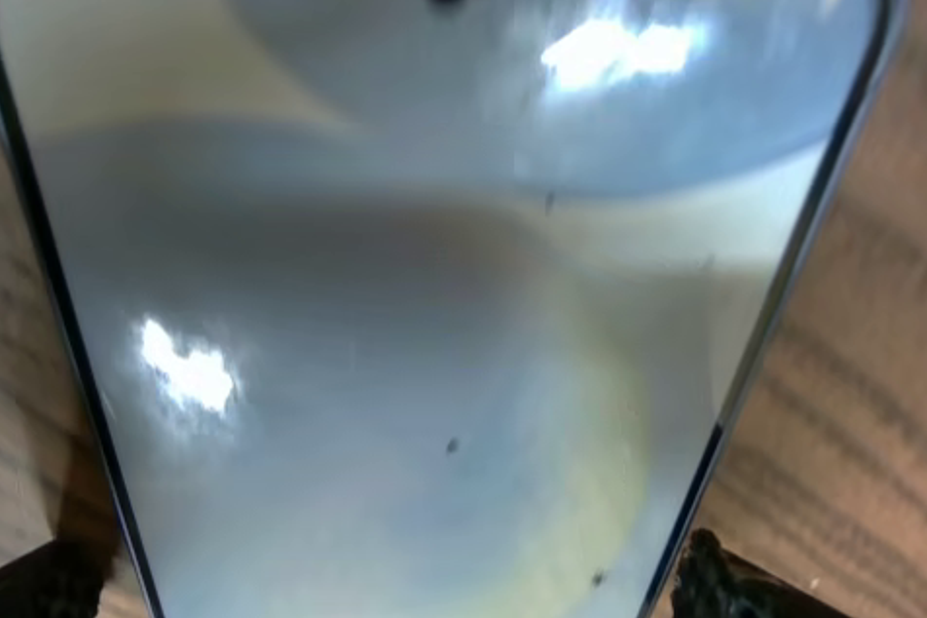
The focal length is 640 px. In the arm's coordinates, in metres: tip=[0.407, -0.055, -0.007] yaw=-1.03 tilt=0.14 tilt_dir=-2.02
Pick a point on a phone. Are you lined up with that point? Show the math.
Phone: pixel (421, 219)
Where the gripper would land: (384, 574)
Gap right in the image ≈ 0.003 m
Gap up in the image ≈ 0.055 m
Image right, in the arm's axes = (cos(yaw), sin(yaw)) = (cos(-1.03), sin(-1.03)) = (0.515, -0.857)
Image up, in the arm's axes = (-sin(yaw), cos(yaw)) = (0.857, 0.515)
Move = gap right * image right + gap up * image up = 0.003 * (0.515, -0.857) + 0.055 * (0.857, 0.515) = (0.049, 0.026) m
New position = tip + move = (0.407, -0.055) + (0.049, 0.026) = (0.456, -0.029) m
Length of the move = sqrt(0.049^2 + 0.026^2) = 0.055 m
Lined up (within 0.02 m)? 0.055 >= 0.02, so no
